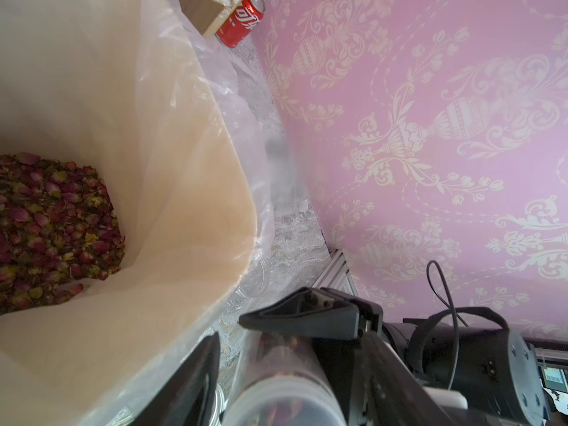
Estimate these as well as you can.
Question: Measured from the gripper fingertips, where does the lid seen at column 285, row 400 sit? Use centimeters and the camera axes x right, y up, z backward, and give x, y, z.
Answer: -0.2, -1.8, 0.3

